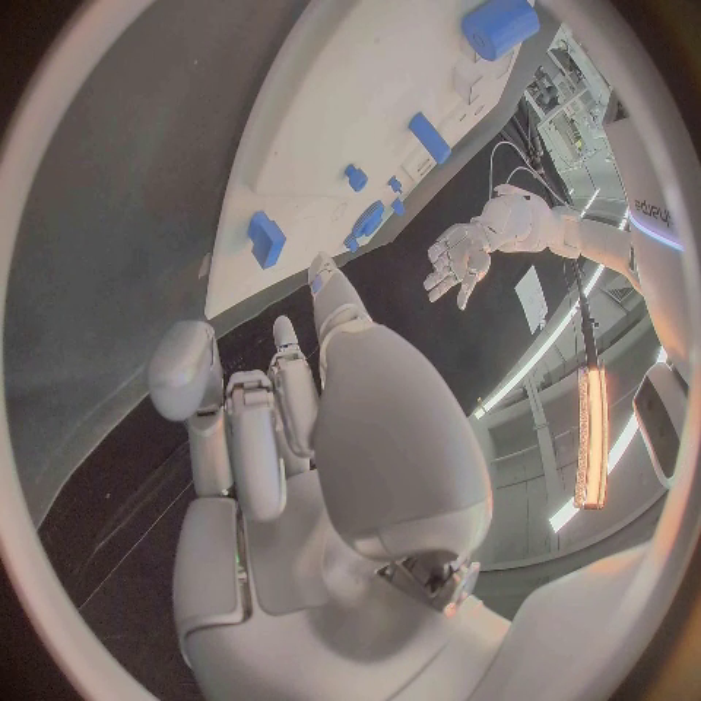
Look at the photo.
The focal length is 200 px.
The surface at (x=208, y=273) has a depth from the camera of 12.0 cm.
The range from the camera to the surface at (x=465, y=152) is 37.0 cm.
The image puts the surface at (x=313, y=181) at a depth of 10.6 cm.
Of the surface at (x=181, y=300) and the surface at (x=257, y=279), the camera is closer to the surface at (x=181, y=300).
